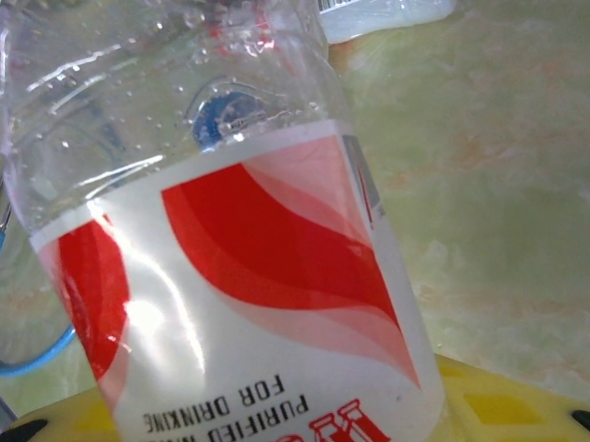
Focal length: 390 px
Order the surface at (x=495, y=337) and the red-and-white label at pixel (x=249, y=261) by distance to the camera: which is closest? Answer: The red-and-white label at pixel (x=249, y=261) is nearer the lens.
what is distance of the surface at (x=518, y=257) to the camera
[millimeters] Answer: It's about 221mm away.
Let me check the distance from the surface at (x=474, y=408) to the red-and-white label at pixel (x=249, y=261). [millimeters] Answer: 46mm
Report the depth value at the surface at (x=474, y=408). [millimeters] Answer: Somewhere near 64mm.
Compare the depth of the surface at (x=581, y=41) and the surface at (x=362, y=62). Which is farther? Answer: The surface at (x=362, y=62).
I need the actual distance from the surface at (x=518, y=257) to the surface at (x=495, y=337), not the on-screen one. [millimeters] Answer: Estimated: 48mm.
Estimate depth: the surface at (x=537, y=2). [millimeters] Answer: Somewhere near 260mm.
